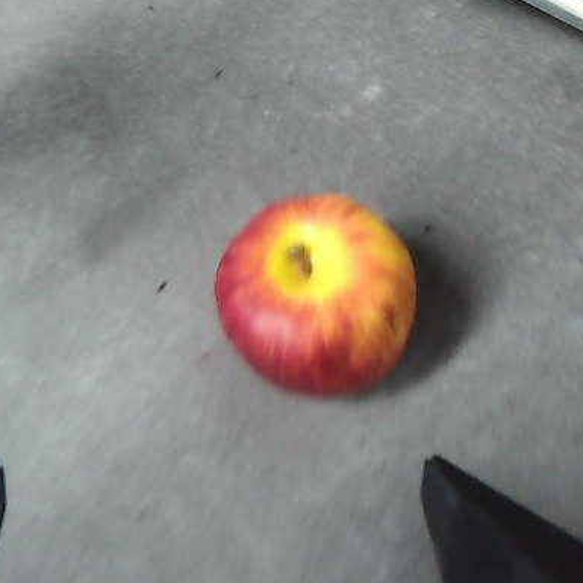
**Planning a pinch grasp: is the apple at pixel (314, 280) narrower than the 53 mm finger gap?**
nope

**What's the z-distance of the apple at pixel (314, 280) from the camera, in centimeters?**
23.2 cm

